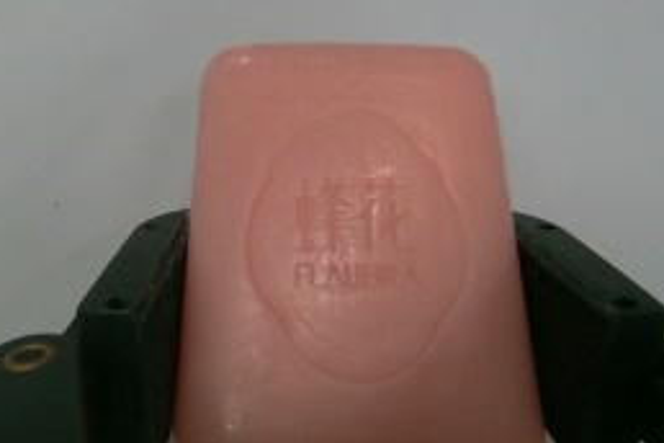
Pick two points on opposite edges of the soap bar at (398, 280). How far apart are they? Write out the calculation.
Physical span ≈ 4.5 cm
Edge pixels: (186, 280), (518, 280)
Apparent span = 518 − 186 = 332 px
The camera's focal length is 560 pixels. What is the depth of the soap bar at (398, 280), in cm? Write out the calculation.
Distance = focal length × physical span ÷ apparent span = 560 × 4.5 ÷ 332 = 7.6 cm
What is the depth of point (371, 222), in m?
0.07
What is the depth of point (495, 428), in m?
0.07
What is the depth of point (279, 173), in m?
0.08
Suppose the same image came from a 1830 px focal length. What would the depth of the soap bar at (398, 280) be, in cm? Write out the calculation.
Distance = focal length × physical span ÷ apparent span = 1830 × 4.5 ÷ 332 = 24.8 cm
